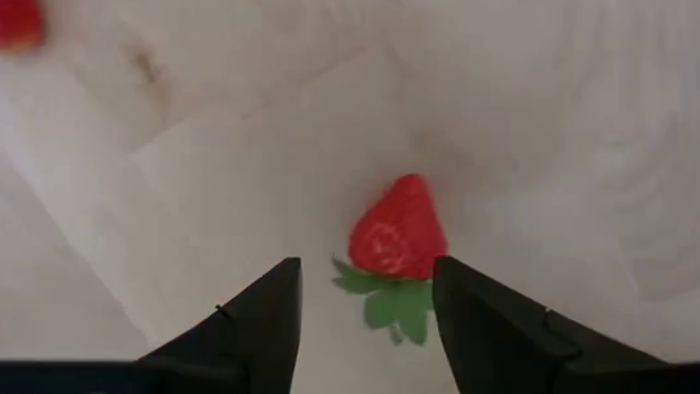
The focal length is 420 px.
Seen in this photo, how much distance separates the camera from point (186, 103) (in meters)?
0.145

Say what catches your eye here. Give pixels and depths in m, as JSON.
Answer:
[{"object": "strawberry", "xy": [398, 230], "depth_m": 0.131}]

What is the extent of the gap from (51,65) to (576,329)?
6.92 inches

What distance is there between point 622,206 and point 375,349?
105 millimetres

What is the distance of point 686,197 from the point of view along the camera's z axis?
0.468 ft

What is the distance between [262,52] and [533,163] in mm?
97

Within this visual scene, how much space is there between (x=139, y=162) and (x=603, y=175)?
0.164 m

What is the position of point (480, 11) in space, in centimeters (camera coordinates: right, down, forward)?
(3.9, -5.6, 12.8)

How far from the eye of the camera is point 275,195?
15.4cm

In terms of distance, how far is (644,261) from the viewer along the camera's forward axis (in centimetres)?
15.1

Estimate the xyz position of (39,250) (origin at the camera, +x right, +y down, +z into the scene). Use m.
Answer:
(-0.134, 0.023, 0.172)

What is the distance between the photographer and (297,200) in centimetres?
15.4

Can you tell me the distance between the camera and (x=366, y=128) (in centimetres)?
14.3

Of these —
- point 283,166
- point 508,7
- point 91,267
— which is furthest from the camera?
point 91,267

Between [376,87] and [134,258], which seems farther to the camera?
[134,258]

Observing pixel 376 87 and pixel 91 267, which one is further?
pixel 91 267

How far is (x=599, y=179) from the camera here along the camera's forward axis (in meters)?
0.143

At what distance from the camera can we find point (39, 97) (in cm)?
14.8
